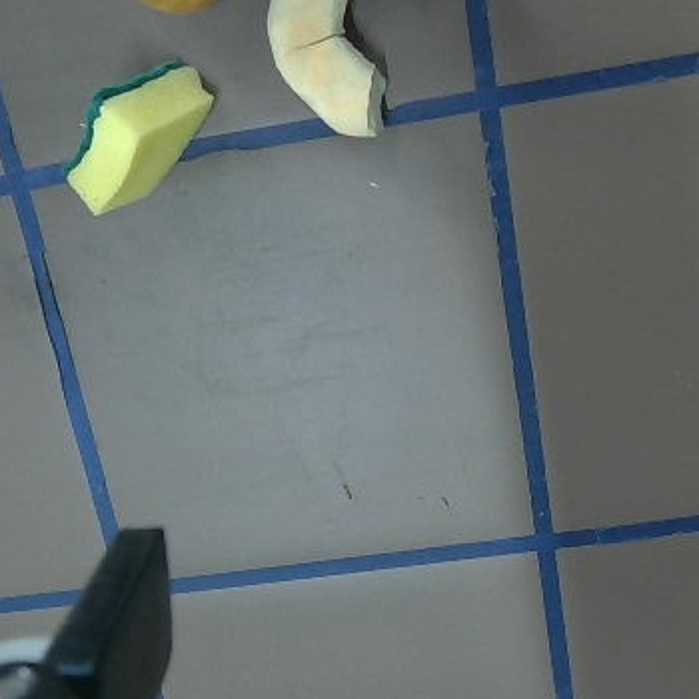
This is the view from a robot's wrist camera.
(1) If I poke the yellow-and-green sponge wedge on its left side, will it slide toward the centre of the photo?
Solution: yes
(2) If you had to point to where the yellow-and-green sponge wedge is, would you point left or right of centre?
Solution: left
